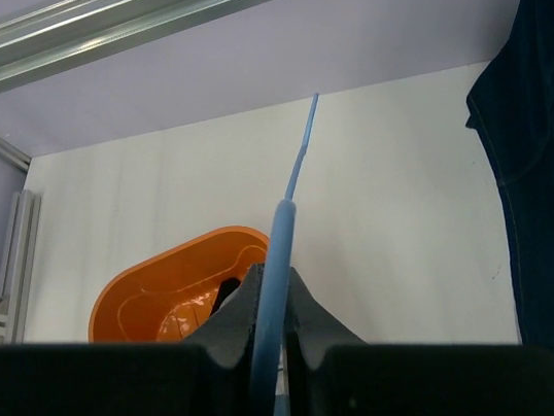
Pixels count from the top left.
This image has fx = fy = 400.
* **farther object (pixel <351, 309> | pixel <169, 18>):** Pixel <351, 309>.
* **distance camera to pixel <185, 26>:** 25.5 centimeters.
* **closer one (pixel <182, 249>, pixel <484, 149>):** Pixel <182, 249>.
